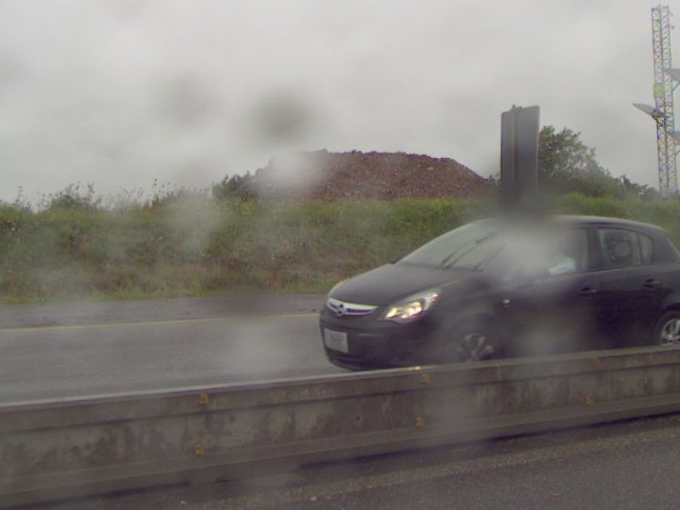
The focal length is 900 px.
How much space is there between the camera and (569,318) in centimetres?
808

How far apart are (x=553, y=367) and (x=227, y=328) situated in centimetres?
549

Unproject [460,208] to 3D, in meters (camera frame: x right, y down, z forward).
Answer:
(3.56, -1.33, 26.64)

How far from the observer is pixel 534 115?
17.7 metres

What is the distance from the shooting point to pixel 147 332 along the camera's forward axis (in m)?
10.4

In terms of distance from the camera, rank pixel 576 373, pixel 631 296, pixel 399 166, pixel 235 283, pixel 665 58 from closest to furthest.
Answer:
1. pixel 631 296
2. pixel 576 373
3. pixel 235 283
4. pixel 399 166
5. pixel 665 58

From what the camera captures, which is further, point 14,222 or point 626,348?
point 14,222

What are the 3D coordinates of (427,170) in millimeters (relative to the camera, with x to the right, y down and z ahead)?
(3821, -3591, 39249)

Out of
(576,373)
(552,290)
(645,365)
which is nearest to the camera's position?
(576,373)

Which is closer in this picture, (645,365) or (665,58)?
(645,365)

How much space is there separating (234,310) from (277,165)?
24796 mm

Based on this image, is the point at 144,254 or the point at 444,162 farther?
the point at 444,162

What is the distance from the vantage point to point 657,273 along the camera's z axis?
5501 millimetres

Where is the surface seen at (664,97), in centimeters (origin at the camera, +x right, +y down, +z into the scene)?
(1683, -789, 4661)

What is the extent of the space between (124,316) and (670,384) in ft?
23.9

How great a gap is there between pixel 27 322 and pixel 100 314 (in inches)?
44.1

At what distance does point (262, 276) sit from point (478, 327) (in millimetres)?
12984

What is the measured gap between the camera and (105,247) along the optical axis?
20651mm

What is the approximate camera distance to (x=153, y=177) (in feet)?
82.8

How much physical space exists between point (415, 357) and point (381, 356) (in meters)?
0.35

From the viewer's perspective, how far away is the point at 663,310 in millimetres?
5478

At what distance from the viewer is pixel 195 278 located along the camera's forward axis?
795 inches

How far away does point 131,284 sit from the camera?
692 inches
